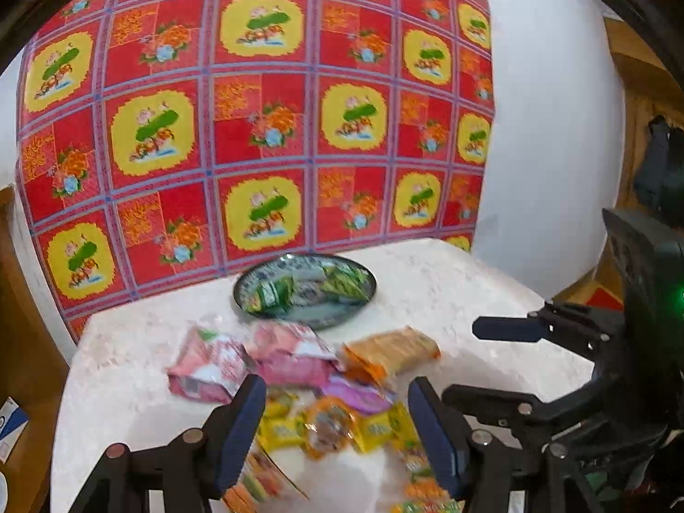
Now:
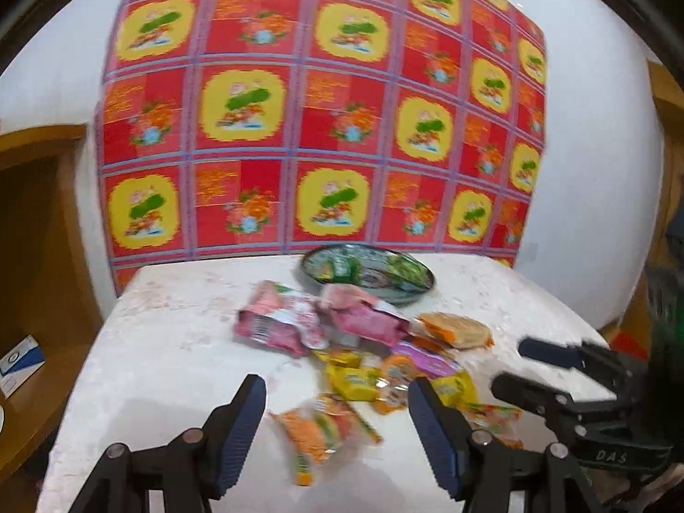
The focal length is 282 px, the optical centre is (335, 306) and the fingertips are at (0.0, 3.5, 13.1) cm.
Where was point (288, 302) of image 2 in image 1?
[214, 352]
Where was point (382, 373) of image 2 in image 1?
[310, 419]
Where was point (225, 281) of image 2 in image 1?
[164, 323]
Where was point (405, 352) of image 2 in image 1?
[335, 391]
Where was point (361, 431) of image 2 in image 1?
[288, 488]
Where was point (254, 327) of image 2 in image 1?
[184, 385]
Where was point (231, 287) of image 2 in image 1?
[170, 329]
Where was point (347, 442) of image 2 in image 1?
[276, 499]
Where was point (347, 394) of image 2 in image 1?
[276, 446]
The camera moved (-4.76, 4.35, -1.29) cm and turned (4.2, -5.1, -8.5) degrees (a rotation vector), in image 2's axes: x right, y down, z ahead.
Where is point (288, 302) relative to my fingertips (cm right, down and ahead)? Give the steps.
Same point in image 1: (214, 352)
Lens distortion: too large to triangulate
Estimated depth: about 23.2 cm
Right of the camera = (x - centre x) * depth / focal length = (288 - 335) * 23.2 / 282 = -3.9 cm
Down from the camera = (y - centre y) * depth / focal length = (302 - 306) * 23.2 / 282 = -0.3 cm
Offset = (right, down, depth) - fingertips = (-3.9, -0.3, 23.2) - (0.0, 3.5, 13.1) = (-3.9, -3.8, 10.1) cm
Between the fingers? no
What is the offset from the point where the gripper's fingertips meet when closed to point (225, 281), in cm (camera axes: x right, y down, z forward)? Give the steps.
Same point in image 1: (164, 323)
Lens distortion: large, but it mostly cancels out here
Without the rotation = (164, 323) rotated by (-4.2, 5.1, 8.5) degrees = (194, 320)
Shift in y = 320 - 281 = 39 px
Pixels from centre = 320 - 306 = 14 px
Depth = (focal length * move down - pixels from centre * move ahead) / shift = (282 * 4.35 - 14 * (-1.29)) / 39 = (1226.7 - (-18.06)) / 39 = 1244.76 / 39 = 31.9 cm
Right of the camera: about -13.2 cm
Down from the camera: about -3.0 cm
Offset = (right, down, depth) - fingertips = (-13.2, -3.0, 31.9) - (0.0, 3.5, 13.1) = (-13.2, -6.5, 18.8) cm
Between the fingers? no
